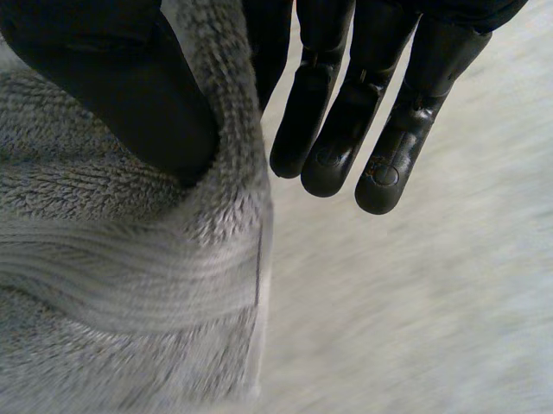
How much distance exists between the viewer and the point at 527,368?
1.777ft

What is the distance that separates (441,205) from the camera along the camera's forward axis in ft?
1.820

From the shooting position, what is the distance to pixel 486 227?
0.556m

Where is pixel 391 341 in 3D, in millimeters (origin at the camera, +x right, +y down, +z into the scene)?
(184, 215, 527)

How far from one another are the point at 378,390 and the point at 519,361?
9.33 inches

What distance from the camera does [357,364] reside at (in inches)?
20.42

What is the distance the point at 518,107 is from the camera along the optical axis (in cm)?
57.5

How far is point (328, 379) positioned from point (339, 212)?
0.254m

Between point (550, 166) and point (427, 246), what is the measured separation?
25.9cm

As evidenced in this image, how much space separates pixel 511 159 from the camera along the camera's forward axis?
56.8 cm

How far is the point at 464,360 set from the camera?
21.01 inches

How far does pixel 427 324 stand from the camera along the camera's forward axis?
1.751 feet

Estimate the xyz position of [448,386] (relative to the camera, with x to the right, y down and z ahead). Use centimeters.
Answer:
(27.4, 28.7, 52.8)

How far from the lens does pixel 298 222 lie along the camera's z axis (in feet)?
1.745

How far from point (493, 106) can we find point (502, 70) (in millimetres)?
70

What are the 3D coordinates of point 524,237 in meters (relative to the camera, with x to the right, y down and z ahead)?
(0.415, 0.055, 0.559)

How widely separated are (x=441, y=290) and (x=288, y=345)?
10.18 inches

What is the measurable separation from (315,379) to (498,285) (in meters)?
0.332
